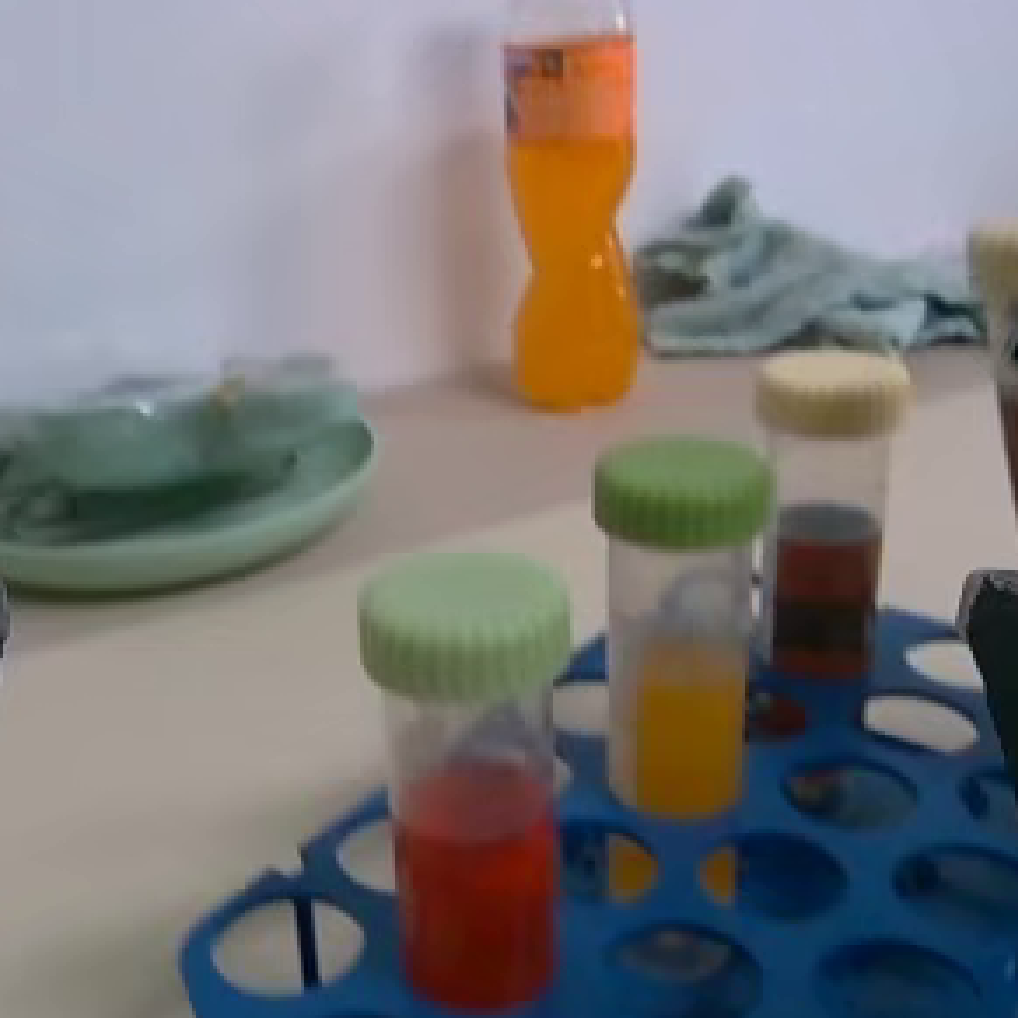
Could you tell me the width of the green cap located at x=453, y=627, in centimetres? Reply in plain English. Somewhere near 3.3 cm.
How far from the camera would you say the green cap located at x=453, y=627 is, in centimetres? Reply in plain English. 21.1 cm, roughly.
